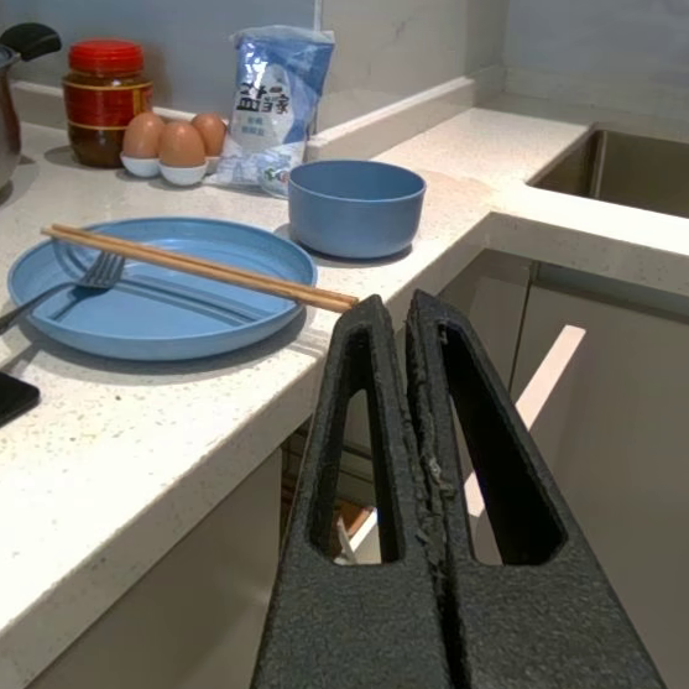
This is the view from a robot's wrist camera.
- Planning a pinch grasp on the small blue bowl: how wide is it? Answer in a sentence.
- The small blue bowl is roughly 10.5 cm across.
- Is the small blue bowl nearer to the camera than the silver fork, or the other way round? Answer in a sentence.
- In the comparison between the silver fork and the small blue bowl, the closer to the camera is the silver fork.
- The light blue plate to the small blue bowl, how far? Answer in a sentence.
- The distance separating the light blue plate and the small blue bowl is roughly 17.0 cm.
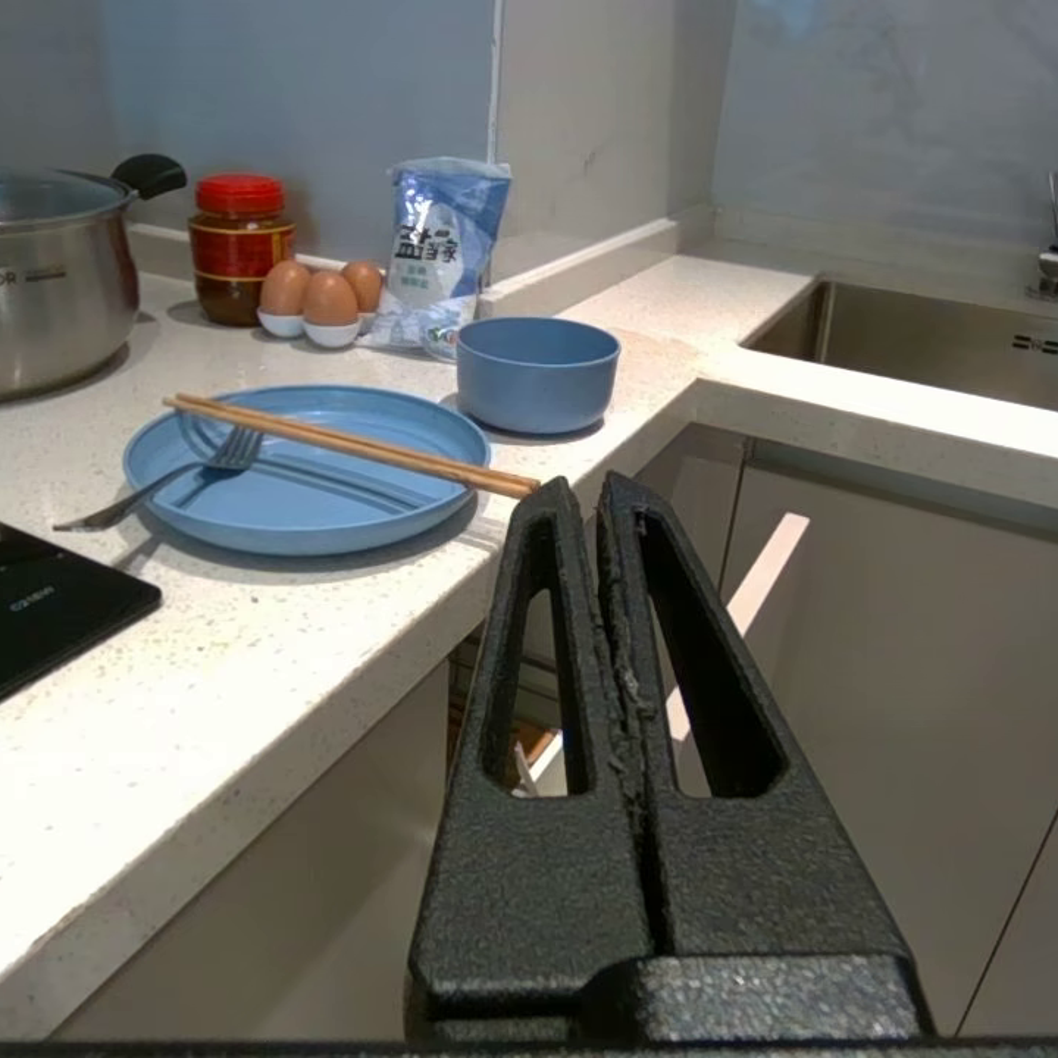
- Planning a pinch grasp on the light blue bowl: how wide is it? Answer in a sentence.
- The light blue bowl is roughly 10.6 cm across.
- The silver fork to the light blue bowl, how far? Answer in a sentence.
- The distance separating the silver fork and the light blue bowl is roughly 19.4 cm.
